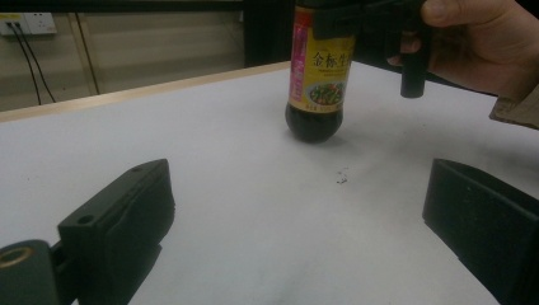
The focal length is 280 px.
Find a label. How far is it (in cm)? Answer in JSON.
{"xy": [320, 56], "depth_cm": 25.8}
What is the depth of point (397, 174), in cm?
27.5
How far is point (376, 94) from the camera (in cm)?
47.6
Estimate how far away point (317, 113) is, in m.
0.289
